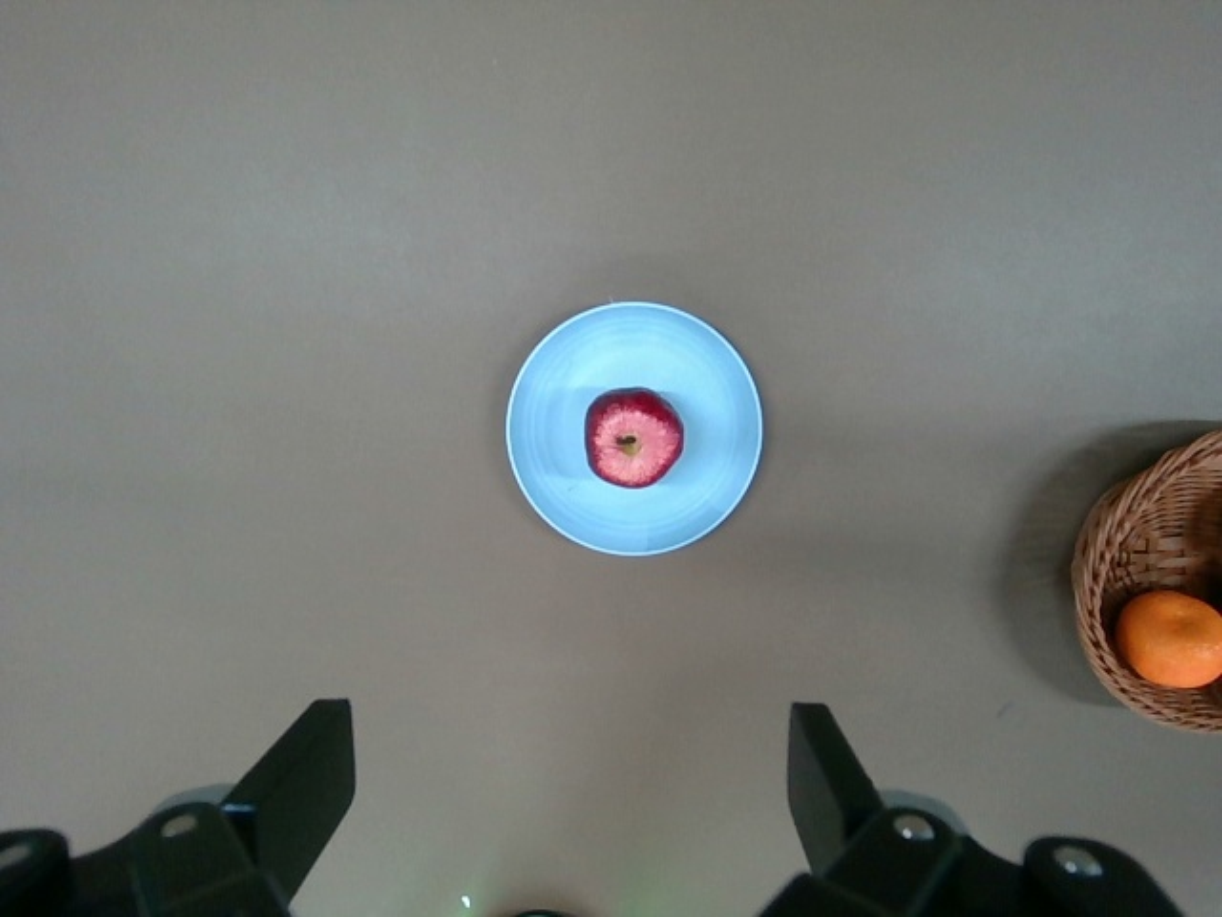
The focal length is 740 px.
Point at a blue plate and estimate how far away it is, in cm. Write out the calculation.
Pixel: (625, 344)
Opposite edges: (506, 428), (760, 428)
Span in the image = 760 - 506 = 254 px
Real span: about 19.9 cm
Distance = focal length * real span / span in the image = 740 * 19.9 / 254 = 58.0 cm
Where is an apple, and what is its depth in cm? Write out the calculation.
Pixel: (634, 428)
Opposite edges: (633, 388), (633, 488)
Span in the image = 488 - 388 = 100 px
Real span: about 7.0 cm
Distance = focal length * real span / span in the image = 740 * 7.0 / 100 = 51.8 cm
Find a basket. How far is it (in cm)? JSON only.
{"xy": [1152, 533], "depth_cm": 58.9}
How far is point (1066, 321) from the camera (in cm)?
57.7
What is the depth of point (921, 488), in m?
0.606
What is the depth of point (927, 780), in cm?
65.9
